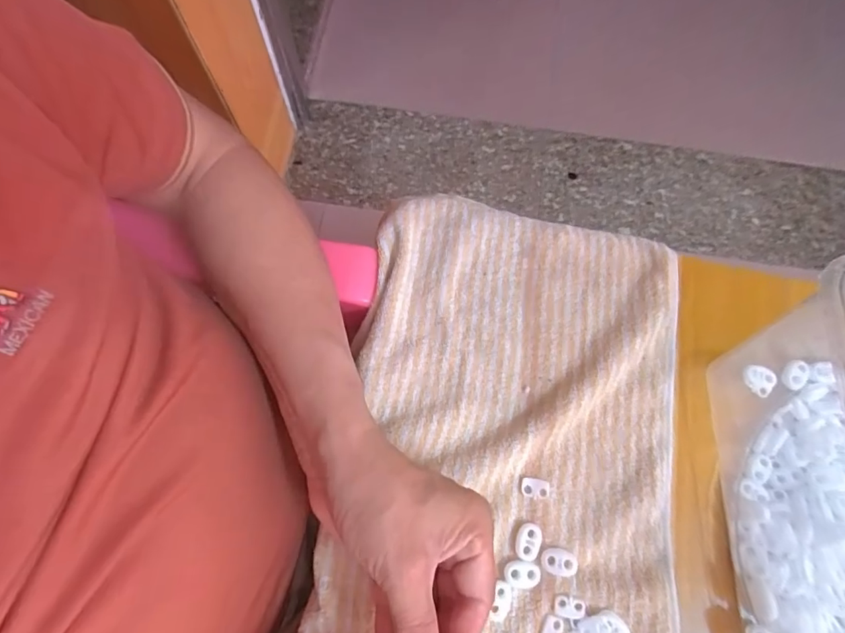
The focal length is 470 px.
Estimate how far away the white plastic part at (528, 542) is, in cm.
30.5
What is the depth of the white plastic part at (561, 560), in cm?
30.1
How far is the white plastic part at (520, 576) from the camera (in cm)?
29.8
